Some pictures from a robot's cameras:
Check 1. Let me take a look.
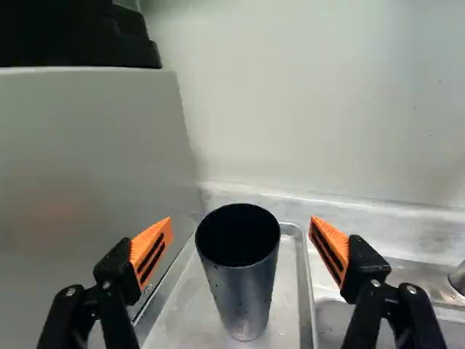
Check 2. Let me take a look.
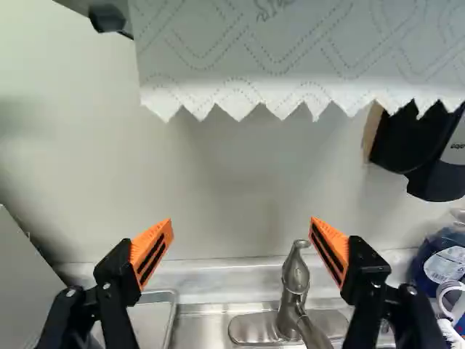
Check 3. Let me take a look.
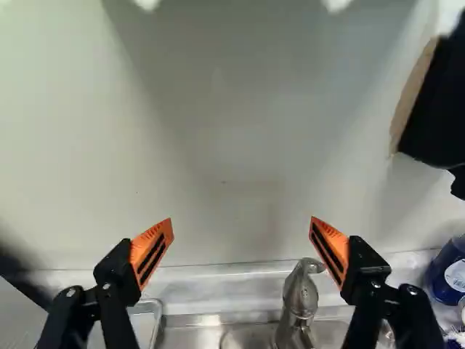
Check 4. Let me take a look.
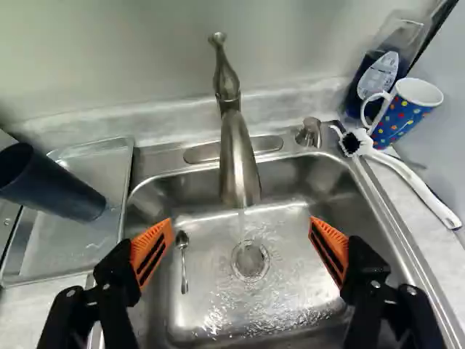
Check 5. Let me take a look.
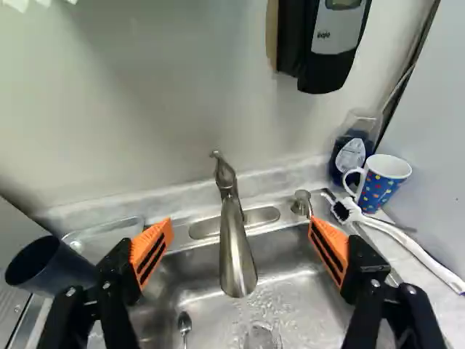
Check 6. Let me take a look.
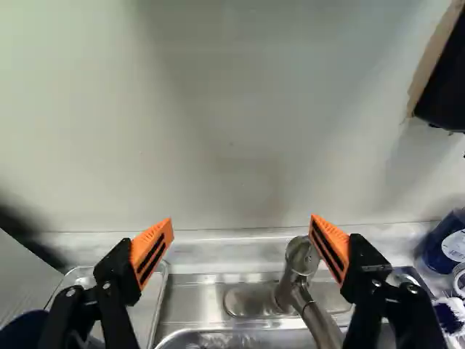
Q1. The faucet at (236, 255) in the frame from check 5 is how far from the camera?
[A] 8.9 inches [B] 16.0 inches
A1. [A]

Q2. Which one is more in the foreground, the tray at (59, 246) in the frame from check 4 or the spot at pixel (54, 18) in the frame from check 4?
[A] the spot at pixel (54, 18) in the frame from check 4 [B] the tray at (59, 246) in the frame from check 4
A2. [A]

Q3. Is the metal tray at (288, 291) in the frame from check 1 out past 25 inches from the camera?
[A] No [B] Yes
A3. [A]

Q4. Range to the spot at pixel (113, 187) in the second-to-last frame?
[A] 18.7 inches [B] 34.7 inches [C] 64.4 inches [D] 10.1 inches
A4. [A]

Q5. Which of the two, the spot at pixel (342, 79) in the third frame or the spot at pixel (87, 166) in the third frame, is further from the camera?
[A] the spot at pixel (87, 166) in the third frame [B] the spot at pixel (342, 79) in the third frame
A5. [A]

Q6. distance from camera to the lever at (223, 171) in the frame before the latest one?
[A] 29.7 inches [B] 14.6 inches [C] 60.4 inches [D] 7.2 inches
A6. [B]

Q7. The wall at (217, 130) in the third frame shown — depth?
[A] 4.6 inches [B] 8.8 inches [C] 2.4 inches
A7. [B]

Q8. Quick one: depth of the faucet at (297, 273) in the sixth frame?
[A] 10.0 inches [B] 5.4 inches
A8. [A]

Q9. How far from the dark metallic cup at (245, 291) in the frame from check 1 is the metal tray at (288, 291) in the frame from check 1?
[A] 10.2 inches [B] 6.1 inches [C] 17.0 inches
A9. [B]

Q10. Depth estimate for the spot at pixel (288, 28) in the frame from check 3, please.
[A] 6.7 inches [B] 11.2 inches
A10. [A]

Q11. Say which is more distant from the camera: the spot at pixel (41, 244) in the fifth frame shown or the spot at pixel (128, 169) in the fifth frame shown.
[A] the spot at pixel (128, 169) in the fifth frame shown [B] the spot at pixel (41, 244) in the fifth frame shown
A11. [A]

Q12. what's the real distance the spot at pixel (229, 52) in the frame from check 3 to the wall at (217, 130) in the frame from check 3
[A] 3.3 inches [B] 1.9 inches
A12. [A]

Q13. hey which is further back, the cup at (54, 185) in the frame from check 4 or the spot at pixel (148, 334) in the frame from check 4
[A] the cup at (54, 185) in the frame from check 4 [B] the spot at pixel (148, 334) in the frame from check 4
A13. [B]

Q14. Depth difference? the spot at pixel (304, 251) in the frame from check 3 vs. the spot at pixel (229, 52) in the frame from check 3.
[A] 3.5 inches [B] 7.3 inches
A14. [B]

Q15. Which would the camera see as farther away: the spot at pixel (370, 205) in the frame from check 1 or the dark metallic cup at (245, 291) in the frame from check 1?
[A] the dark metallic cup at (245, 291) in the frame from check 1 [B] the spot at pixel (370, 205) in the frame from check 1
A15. [B]

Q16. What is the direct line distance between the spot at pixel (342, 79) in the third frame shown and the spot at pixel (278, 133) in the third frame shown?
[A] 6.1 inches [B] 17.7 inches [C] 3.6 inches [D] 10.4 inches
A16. [C]

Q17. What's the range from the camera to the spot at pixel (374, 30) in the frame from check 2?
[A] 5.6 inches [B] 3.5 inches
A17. [B]

